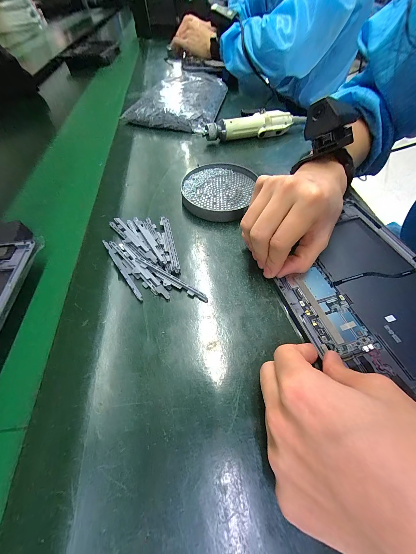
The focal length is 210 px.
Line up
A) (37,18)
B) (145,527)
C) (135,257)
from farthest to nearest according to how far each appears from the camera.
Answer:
1. (37,18)
2. (135,257)
3. (145,527)

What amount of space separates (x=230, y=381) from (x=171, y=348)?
59mm

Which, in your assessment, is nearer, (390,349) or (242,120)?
(390,349)

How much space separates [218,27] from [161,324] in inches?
31.10

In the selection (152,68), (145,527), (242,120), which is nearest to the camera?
(145,527)

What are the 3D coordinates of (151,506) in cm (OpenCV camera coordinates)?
(-3.6, 14.8, 13.6)

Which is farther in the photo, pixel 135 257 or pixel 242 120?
pixel 242 120

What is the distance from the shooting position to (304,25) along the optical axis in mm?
432

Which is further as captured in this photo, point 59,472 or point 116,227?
point 116,227

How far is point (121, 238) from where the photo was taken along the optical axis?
263 mm

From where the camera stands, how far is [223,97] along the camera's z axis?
56.3 cm

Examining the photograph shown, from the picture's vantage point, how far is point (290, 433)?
0.11 m

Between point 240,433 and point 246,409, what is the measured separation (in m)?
0.02

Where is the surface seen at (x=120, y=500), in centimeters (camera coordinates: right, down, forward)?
(-5.7, 14.6, 13.8)

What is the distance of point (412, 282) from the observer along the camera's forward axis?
22.5cm

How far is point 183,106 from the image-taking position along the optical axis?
430 millimetres

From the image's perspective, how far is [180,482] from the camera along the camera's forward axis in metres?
0.14

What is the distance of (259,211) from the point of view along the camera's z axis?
0.20m

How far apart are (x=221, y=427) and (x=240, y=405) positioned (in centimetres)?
2.1

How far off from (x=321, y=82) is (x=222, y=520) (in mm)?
948

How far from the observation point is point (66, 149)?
674mm

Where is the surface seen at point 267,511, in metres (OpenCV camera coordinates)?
(0.038, 0.149, 0.134)

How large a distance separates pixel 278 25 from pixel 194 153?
1.137 ft
